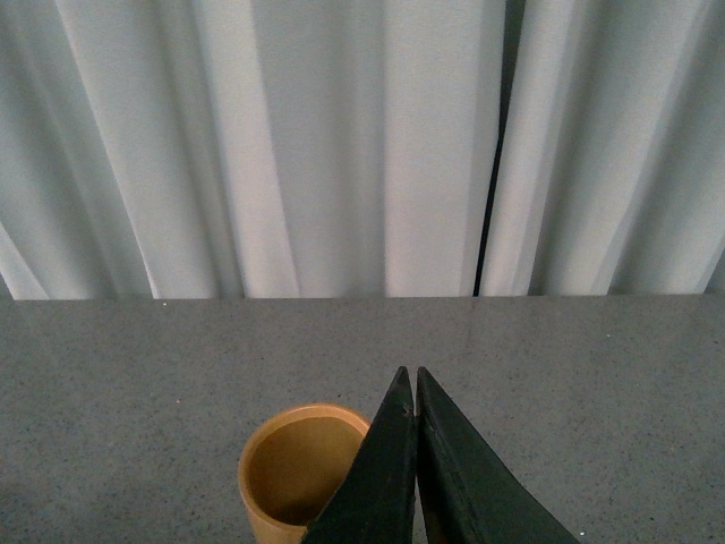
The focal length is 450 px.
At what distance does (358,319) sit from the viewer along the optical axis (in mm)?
586

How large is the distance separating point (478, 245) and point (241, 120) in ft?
1.084

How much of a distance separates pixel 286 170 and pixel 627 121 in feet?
1.255

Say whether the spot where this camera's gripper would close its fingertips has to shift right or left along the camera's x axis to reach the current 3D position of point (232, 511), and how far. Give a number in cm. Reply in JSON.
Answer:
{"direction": "left", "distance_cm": 11.2}

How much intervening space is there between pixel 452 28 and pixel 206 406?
443 mm

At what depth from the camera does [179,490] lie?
0.375 meters

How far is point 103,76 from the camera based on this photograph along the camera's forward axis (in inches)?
17.51

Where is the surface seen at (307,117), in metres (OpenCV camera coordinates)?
(-0.059, -0.172, 0.483)

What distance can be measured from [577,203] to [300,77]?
0.371 m

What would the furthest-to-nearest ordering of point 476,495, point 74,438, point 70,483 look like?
1. point 74,438
2. point 70,483
3. point 476,495

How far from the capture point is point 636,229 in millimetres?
607

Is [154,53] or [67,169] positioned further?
[67,169]

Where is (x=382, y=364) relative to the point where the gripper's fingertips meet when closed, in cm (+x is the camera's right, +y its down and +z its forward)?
(1.4, 7.5, 40.7)

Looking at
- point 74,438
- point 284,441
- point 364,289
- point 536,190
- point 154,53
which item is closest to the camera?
point 284,441

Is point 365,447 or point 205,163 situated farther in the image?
point 205,163

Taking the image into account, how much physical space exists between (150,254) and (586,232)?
566 mm

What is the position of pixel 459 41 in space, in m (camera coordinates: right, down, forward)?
(0.093, -0.228, 0.433)

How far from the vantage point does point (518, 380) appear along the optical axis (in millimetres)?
484

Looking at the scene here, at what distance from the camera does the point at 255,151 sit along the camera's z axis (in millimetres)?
502

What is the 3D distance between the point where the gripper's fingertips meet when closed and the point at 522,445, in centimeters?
36.3

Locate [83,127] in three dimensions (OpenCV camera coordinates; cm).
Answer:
(-33.0, -17.7, 52.6)

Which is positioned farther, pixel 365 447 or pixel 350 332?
pixel 350 332

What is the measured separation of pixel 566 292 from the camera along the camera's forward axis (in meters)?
0.636

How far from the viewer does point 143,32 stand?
44.0 centimetres

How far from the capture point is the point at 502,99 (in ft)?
1.672

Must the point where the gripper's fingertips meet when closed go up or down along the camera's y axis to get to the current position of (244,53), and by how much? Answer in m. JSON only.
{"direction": "up", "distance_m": 0.241}

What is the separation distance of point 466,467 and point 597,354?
0.521 metres
